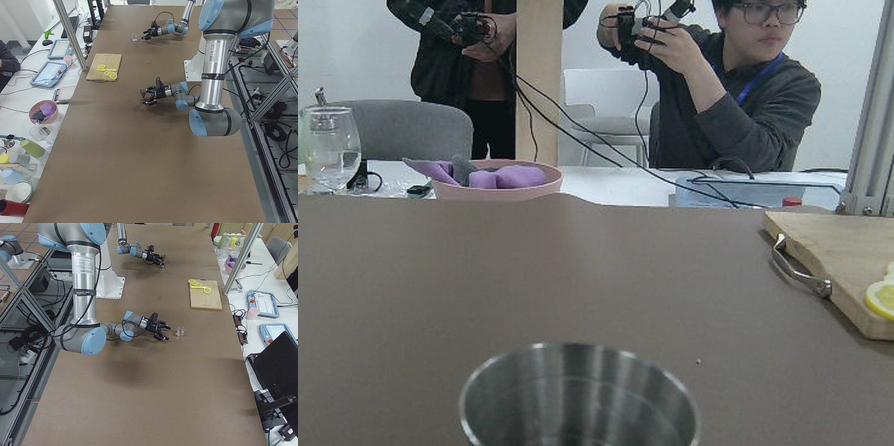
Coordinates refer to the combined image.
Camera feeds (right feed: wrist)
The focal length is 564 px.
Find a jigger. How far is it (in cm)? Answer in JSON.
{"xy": [577, 435], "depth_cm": 13.5}
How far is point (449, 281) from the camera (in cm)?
45.0
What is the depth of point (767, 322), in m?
0.393
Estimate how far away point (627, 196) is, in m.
1.092
